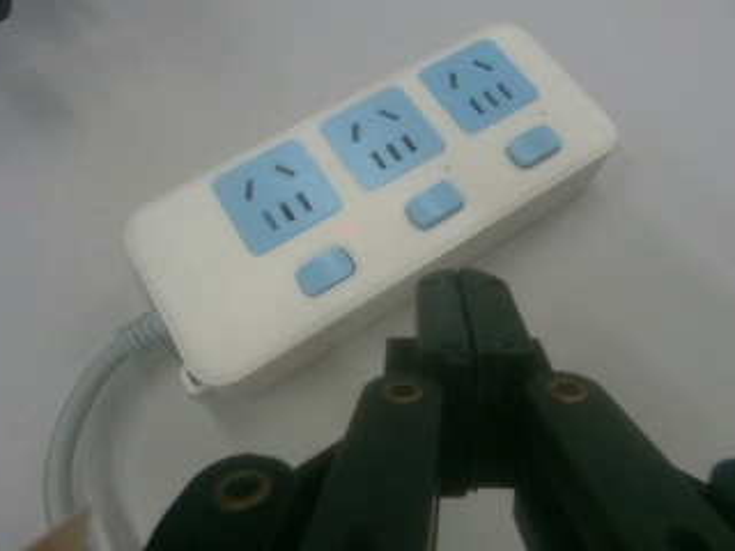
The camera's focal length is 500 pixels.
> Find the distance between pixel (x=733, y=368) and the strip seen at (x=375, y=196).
14.2 centimeters
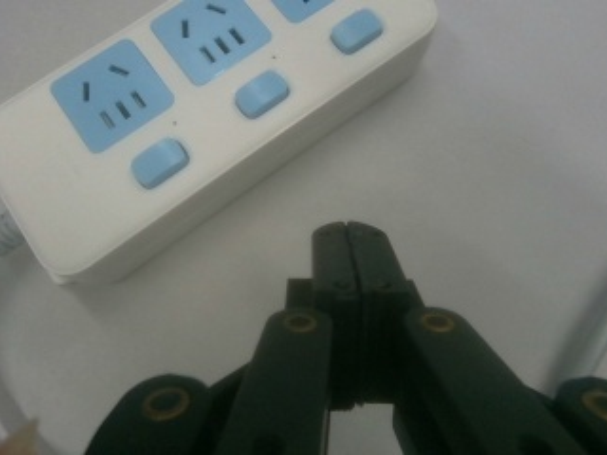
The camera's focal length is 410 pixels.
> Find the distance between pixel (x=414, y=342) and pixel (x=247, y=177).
10.1 centimeters
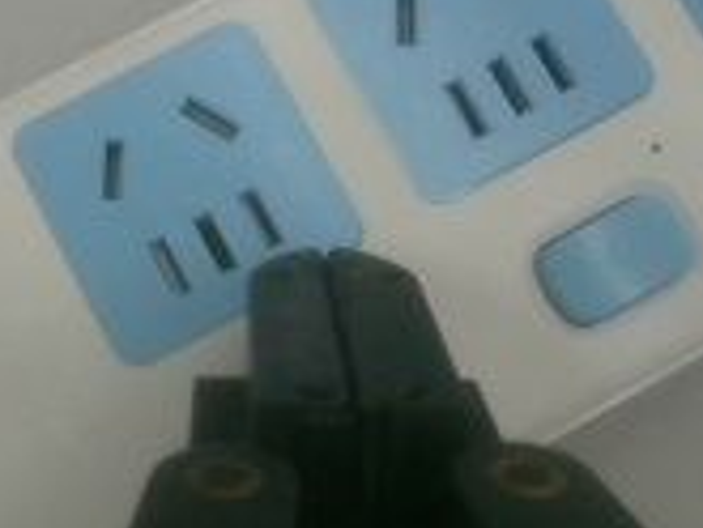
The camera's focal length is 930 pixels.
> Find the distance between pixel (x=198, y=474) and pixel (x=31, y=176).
5.5 centimeters
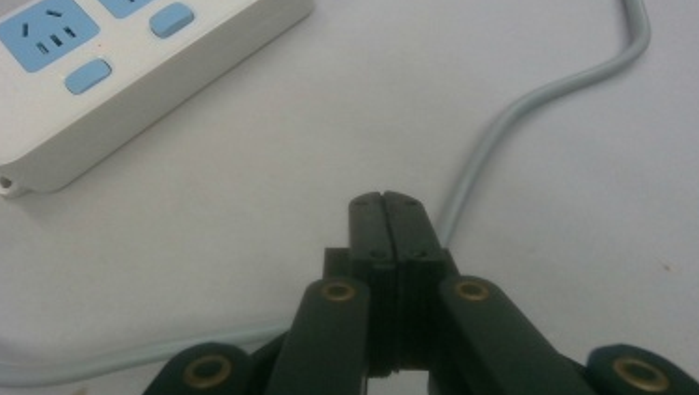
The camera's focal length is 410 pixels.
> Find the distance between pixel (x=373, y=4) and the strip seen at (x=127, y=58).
12.7 centimeters
